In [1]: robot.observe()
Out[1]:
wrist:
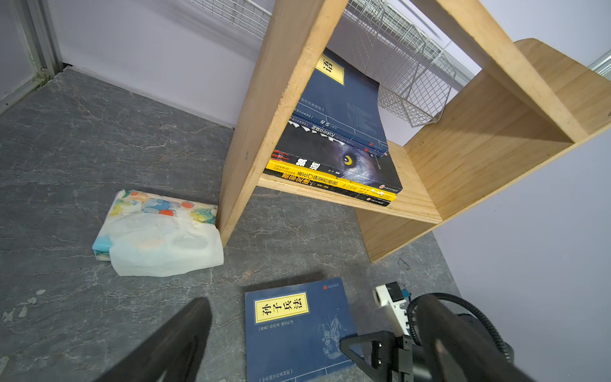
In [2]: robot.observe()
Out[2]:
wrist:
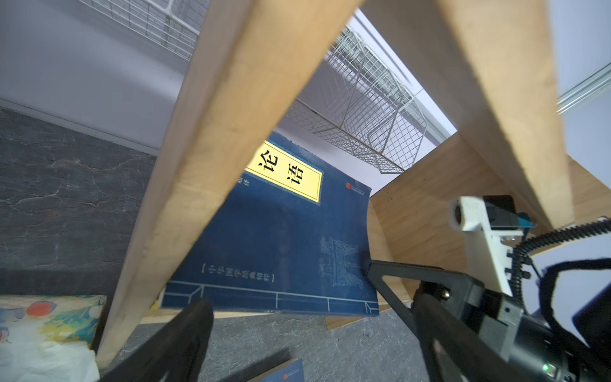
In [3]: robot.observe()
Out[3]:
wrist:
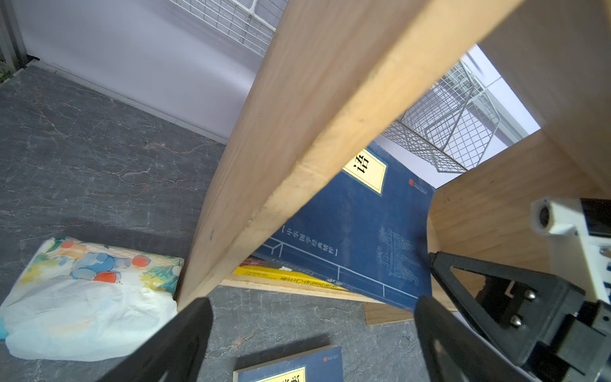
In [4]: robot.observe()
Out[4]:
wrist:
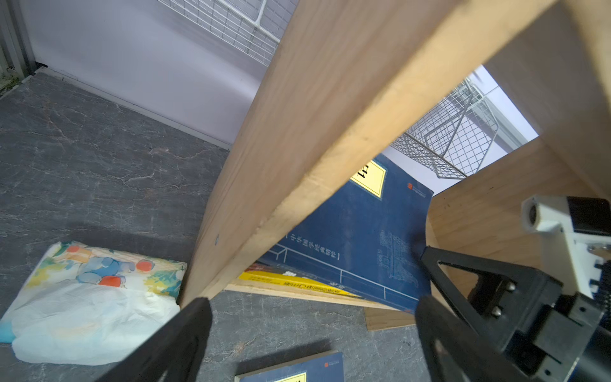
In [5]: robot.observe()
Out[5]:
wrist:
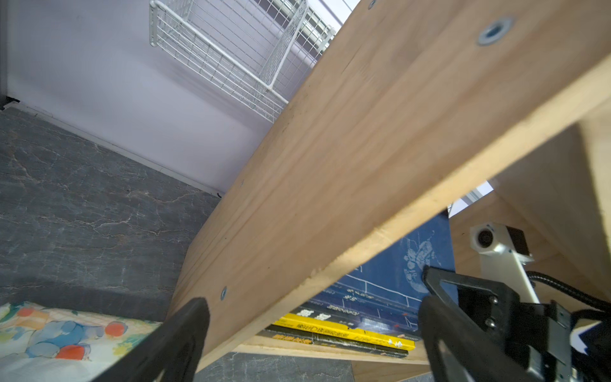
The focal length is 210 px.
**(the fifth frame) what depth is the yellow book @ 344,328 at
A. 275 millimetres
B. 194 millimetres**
B.

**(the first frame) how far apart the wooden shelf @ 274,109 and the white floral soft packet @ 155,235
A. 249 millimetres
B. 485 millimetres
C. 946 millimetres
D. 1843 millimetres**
A.

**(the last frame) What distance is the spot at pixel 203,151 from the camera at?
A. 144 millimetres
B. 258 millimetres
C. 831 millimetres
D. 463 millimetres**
D.

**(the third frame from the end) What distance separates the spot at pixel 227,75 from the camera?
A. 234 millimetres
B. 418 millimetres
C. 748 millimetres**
B.

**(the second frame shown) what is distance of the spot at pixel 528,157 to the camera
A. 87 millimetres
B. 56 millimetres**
A.

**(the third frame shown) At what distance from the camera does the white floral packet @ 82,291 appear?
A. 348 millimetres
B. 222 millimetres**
B.

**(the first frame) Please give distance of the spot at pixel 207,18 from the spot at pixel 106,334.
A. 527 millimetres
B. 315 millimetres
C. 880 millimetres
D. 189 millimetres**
A.

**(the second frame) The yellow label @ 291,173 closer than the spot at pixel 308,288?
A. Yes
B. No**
B.

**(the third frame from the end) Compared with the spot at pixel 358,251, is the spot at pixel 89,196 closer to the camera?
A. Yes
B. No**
B.

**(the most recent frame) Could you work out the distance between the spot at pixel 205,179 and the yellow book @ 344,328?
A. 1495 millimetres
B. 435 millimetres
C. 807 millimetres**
B.

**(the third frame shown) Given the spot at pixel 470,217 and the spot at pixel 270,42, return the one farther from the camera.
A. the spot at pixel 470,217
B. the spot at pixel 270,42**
A.

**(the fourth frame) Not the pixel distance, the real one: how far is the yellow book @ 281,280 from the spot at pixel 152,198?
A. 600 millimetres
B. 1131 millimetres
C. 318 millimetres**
C.

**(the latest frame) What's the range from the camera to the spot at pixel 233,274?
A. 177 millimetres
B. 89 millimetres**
A.

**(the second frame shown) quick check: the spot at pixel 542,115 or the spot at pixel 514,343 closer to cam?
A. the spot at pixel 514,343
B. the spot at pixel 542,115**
B.

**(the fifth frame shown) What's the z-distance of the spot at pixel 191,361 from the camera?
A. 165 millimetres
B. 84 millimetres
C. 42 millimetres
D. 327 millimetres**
B.

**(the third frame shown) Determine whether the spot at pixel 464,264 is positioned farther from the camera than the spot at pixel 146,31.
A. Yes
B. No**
B.

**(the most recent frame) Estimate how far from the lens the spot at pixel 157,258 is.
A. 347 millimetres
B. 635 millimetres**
A.

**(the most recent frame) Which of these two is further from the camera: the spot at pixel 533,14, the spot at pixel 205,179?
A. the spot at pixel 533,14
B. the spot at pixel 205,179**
B.

